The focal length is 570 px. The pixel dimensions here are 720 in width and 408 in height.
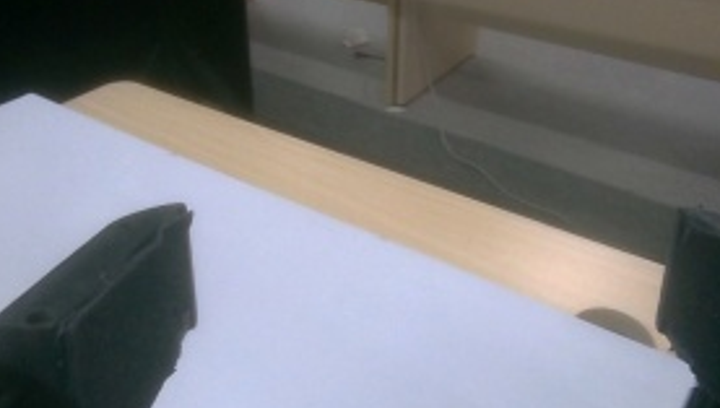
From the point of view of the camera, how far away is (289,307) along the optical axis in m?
0.333

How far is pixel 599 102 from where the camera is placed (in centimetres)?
191.3

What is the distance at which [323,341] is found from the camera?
314mm

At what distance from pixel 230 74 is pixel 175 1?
0.220 meters

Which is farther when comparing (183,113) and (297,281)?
(183,113)

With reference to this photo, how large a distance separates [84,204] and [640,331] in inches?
14.99

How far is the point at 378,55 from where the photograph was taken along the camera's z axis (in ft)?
7.176

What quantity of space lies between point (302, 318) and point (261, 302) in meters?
0.028

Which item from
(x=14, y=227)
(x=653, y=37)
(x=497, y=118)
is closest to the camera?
(x=14, y=227)

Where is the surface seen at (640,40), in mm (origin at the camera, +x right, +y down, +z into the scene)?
(710, -414, 1397)

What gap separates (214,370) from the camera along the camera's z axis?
0.985 ft

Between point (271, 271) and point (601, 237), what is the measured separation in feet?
3.956

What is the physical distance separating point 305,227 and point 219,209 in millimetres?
66

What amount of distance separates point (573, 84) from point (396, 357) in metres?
1.950

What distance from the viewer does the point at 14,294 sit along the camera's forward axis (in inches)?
13.53

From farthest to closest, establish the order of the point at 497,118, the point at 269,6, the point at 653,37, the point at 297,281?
the point at 269,6 → the point at 497,118 → the point at 653,37 → the point at 297,281

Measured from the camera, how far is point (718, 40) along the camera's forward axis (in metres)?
1.307

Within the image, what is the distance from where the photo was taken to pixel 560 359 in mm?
302

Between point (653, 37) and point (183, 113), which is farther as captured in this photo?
point (653, 37)

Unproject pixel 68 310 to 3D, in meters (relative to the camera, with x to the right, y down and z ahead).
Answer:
(-0.032, 0.012, 0.064)

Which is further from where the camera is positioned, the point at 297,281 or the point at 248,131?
the point at 248,131

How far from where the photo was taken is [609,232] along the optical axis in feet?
4.549

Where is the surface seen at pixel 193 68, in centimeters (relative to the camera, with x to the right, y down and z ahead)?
(-44.9, -36.6, 153.3)
